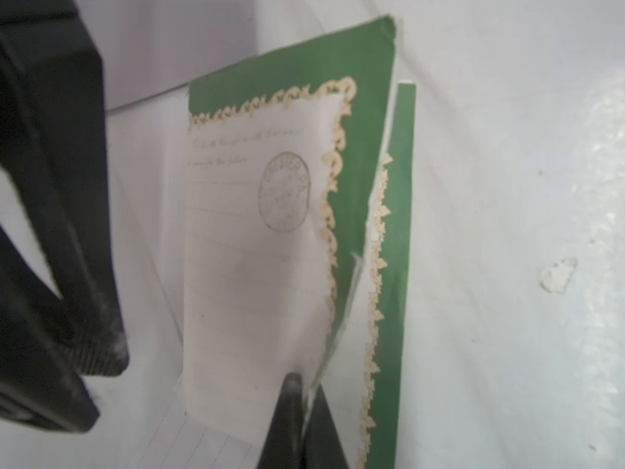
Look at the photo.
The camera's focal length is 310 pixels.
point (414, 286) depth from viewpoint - 10 centimetres
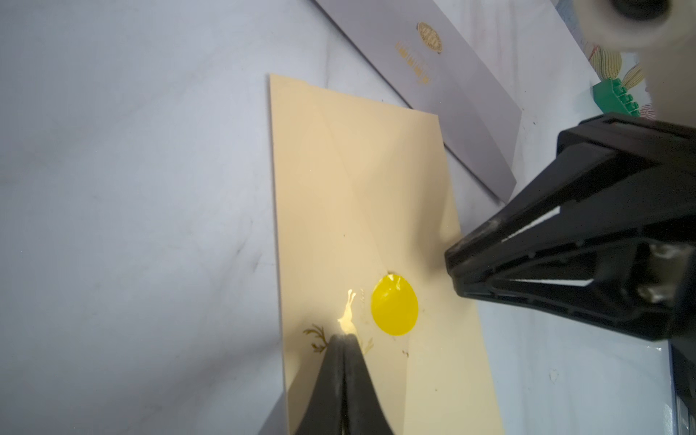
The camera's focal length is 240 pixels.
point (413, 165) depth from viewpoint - 14 centimetres
